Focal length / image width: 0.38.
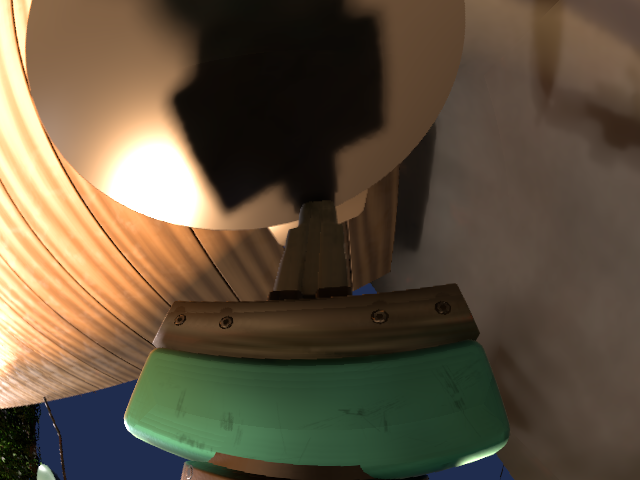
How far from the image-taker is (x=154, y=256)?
0.38 metres

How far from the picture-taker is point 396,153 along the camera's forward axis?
0.15m

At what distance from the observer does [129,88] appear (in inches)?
2.49

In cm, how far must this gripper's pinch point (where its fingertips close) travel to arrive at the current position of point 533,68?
44.0

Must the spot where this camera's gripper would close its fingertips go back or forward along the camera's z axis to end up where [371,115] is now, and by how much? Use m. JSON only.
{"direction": "back", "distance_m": 0.028}

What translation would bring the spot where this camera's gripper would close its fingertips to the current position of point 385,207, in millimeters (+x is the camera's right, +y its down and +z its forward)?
(158, -67, 417)

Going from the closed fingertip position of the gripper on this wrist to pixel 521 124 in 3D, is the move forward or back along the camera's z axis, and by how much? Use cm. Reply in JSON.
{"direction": "forward", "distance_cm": 13.8}

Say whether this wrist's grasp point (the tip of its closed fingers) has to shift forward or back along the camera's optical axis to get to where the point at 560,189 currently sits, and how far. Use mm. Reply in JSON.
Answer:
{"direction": "forward", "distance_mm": 112}

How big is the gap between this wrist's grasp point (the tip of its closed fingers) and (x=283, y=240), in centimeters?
3.2

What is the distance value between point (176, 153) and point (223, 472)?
0.12 m

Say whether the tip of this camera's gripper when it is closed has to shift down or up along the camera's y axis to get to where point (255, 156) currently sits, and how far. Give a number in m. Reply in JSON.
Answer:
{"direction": "up", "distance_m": 0.030}

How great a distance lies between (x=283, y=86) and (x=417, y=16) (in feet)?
0.30

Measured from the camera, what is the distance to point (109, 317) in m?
0.40

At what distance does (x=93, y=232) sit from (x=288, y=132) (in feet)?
1.37

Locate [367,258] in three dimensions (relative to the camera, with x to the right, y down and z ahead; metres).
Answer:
(0.133, 0.052, 0.668)

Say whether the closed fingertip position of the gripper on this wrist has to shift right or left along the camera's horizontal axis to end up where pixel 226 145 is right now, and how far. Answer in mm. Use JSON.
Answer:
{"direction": "left", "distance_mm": 45}

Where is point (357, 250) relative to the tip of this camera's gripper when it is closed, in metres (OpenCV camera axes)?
(0.097, 0.040, 0.472)

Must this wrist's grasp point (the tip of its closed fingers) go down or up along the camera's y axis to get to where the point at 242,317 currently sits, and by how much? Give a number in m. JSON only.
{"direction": "down", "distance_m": 0.035}

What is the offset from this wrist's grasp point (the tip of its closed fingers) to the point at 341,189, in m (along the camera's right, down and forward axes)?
(0.013, -0.020, 0.001)

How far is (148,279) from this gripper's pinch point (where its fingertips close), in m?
0.43
